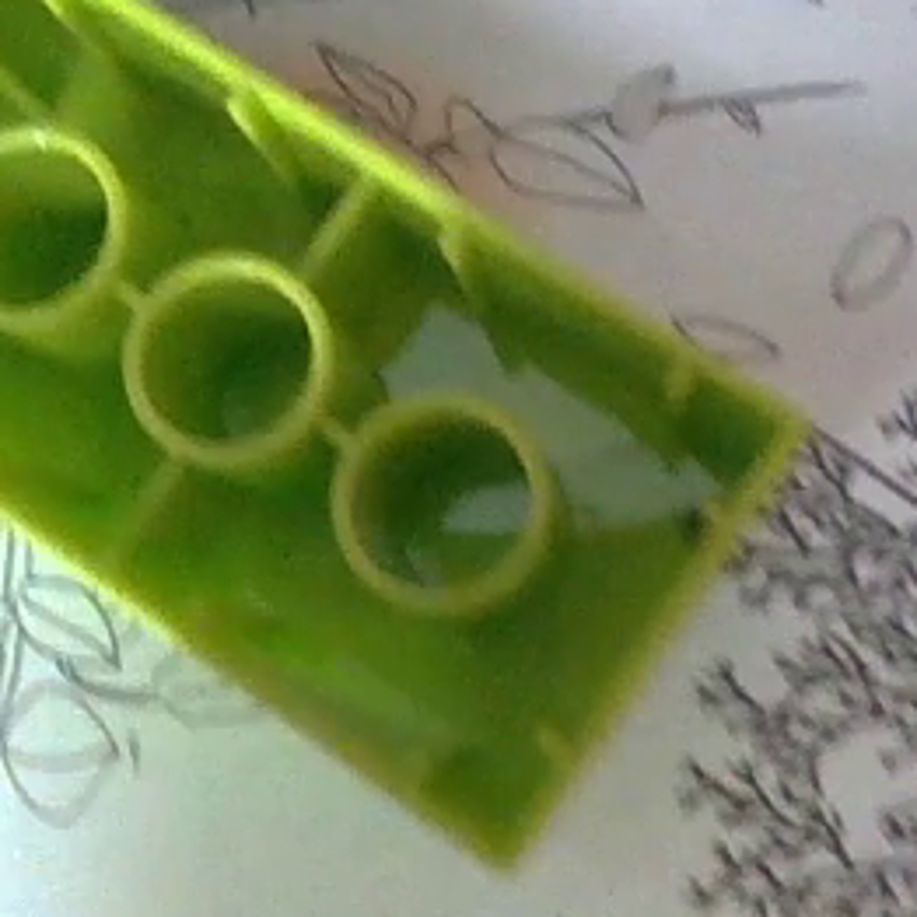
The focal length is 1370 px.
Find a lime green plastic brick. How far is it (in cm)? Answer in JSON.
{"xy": [264, 379], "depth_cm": 10.1}
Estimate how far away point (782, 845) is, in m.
0.098
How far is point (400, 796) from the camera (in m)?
0.080
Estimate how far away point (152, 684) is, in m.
0.104
